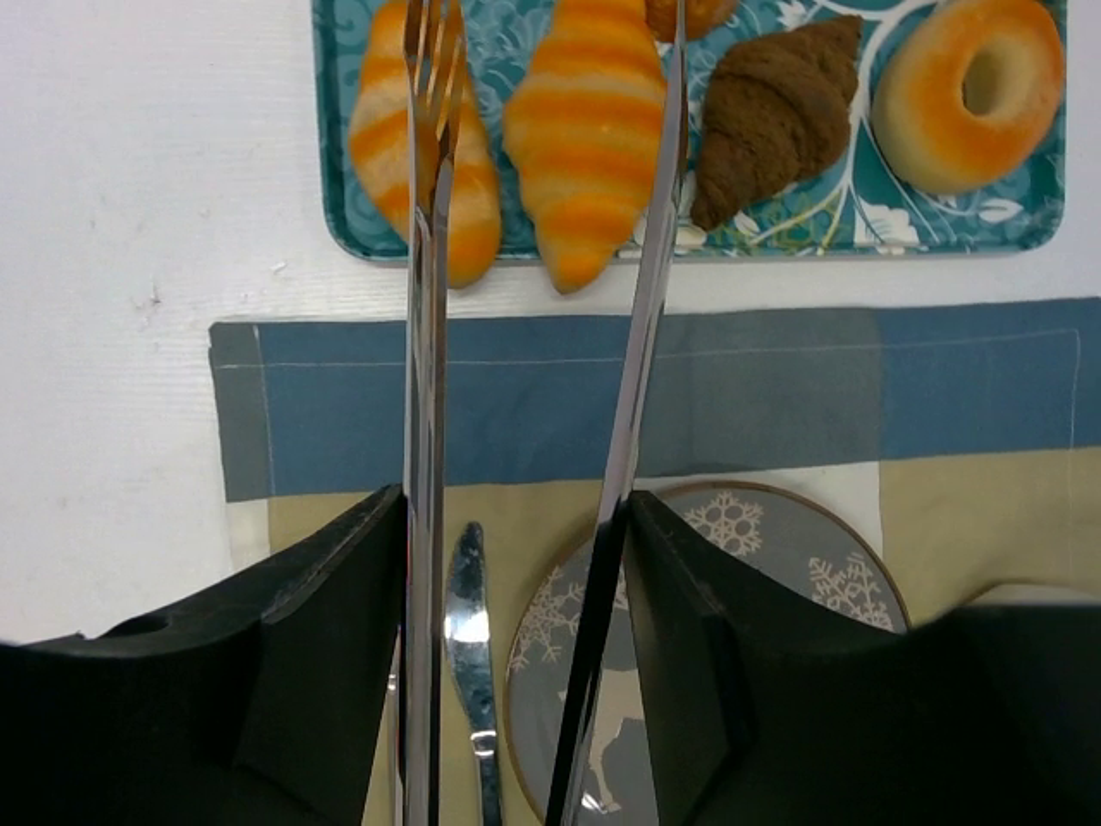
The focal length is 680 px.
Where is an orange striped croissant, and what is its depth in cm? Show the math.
Pixel: (582, 116)
Endpoints: (504, 146), (658, 146)
Size in pixels = 658 − 504 = 154 px
Physical size ≈ 6.7 cm
Depth = focal length × physical size / size in pixels = 680 × 6.7 / 154 = 29.6 cm
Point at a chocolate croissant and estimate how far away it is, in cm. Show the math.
Pixel: (781, 90)
Endpoints: (704, 114), (848, 130)
Size in pixels = √((848 − 704)² + (130 − 114)²) = 145 px
Physical size ≈ 6.4 cm
Depth = focal length × physical size / size in pixels = 680 × 6.4 / 145 = 30.0 cm
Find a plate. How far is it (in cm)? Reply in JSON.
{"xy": [778, 532], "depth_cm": 34.1}
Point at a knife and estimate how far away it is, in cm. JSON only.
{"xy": [468, 615], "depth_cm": 33.5}
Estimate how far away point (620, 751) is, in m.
0.342
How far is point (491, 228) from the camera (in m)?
0.293
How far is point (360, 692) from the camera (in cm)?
11.0
